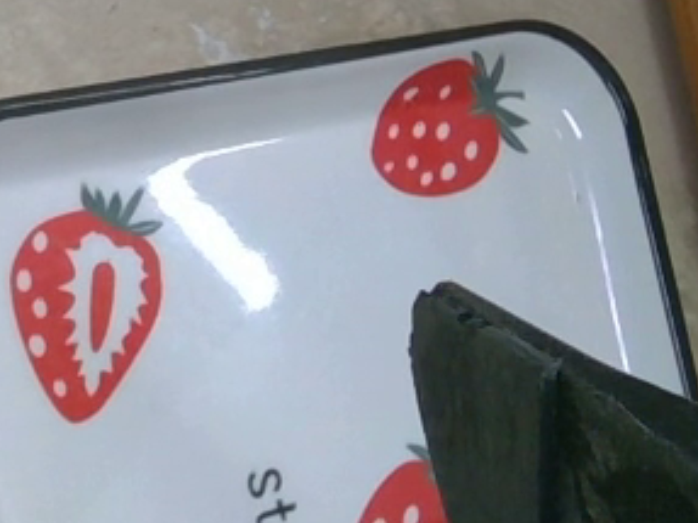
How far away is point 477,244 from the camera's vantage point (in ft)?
1.225

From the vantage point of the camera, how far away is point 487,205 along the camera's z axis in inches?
14.83

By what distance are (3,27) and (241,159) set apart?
0.275 ft

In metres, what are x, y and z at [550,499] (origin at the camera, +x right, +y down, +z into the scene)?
(0.019, 0.023, 0.112)

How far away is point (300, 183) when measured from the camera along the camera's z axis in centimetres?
34.0

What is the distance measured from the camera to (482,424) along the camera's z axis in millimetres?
129

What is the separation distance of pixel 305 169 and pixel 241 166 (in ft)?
0.072

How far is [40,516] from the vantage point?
0.959ft

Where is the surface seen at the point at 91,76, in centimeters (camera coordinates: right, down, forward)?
(-7.8, -5.6, 31.0)

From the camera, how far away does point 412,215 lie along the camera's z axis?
36.1 centimetres

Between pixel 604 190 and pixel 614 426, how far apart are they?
0.304 m

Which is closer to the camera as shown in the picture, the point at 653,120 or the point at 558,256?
the point at 558,256

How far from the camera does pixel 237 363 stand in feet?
1.069

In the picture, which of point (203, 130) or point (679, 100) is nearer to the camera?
point (203, 130)

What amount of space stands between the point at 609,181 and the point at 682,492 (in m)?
0.316

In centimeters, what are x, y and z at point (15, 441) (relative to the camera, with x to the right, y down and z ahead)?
(-9.4, 5.1, 28.9)

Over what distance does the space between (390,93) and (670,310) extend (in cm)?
12.7

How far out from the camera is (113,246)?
30.7 cm

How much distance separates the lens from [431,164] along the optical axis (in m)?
0.366

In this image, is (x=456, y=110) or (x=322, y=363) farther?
(x=456, y=110)

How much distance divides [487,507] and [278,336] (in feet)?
0.683

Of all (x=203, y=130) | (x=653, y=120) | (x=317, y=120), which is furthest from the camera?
(x=653, y=120)

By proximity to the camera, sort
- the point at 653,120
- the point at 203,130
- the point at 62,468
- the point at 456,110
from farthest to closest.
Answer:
the point at 653,120 > the point at 456,110 > the point at 203,130 > the point at 62,468
